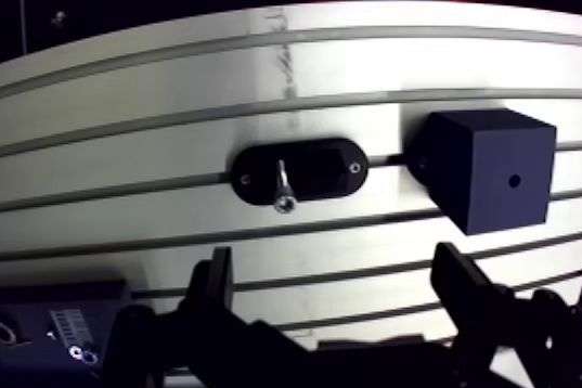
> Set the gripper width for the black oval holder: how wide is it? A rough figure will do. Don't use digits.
Four centimetres.
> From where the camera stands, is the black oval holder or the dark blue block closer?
The dark blue block.
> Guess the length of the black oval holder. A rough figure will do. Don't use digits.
Eleven centimetres.
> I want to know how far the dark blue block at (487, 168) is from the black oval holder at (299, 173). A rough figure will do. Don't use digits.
Thirteen centimetres.
